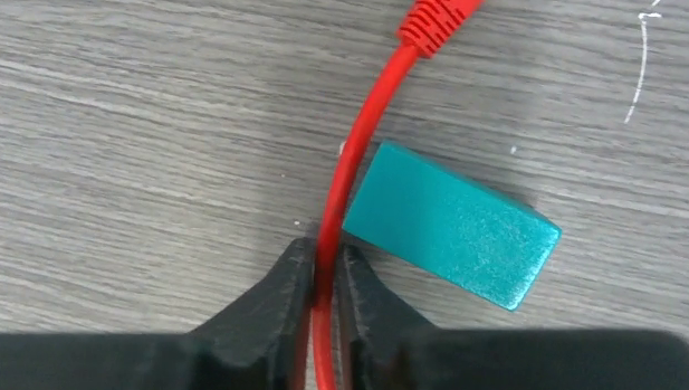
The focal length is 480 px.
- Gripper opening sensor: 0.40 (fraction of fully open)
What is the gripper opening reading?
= 0.40 of fully open
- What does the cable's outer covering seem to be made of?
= Plastic or rubber
- Is the teal block at (451, 224) or the spot at (114, 18) the nearer one?
= teal block at (451, 224)
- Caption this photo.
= A red cable runs between dark gripper fingers beside a teal block on a grey wood-grain surface.
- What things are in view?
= Red cable, teal block, dark gripper fingers, grey wood-grain surface
